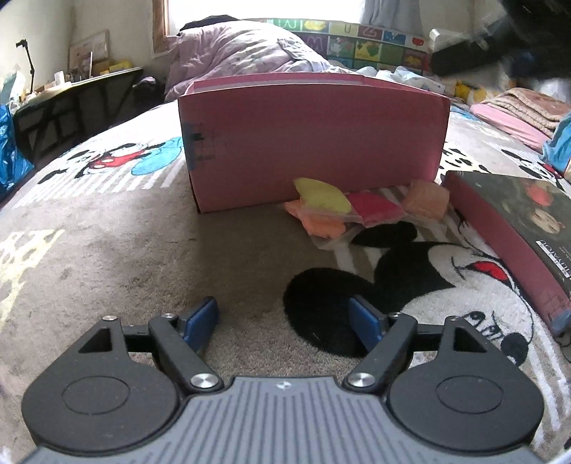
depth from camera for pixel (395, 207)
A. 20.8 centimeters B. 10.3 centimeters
A. 20.8 centimeters
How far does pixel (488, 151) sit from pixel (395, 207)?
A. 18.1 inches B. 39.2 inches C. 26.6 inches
A. 18.1 inches
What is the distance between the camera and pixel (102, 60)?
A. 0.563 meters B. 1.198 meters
B. 1.198 meters
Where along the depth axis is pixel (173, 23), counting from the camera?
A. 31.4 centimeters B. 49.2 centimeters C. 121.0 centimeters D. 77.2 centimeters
C. 121.0 centimeters
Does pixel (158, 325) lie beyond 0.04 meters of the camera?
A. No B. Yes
B. Yes
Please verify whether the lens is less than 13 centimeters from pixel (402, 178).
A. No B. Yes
A. No
